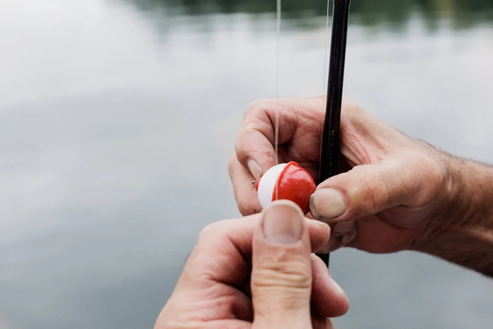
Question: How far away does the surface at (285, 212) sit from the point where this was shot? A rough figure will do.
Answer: About 0.31 meters

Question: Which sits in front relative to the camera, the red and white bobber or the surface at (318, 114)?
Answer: The red and white bobber

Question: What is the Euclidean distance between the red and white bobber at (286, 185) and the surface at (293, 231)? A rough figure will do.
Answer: About 0.07 meters

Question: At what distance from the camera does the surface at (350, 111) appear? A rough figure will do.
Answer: About 0.45 meters

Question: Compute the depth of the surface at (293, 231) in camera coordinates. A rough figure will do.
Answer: About 0.31 meters

